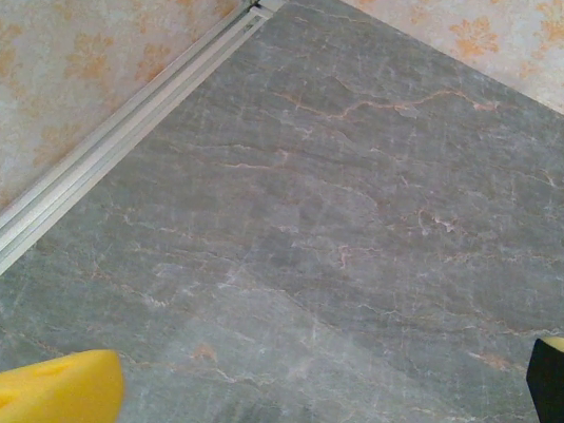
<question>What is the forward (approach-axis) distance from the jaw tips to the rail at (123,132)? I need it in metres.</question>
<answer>0.332 m</answer>
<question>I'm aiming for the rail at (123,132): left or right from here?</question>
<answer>left</answer>
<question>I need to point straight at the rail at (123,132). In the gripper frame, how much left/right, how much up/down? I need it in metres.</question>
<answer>left: 0.201 m, down: 0.041 m</answer>
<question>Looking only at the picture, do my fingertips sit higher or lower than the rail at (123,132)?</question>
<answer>lower</answer>
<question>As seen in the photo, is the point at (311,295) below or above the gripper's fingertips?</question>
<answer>above</answer>
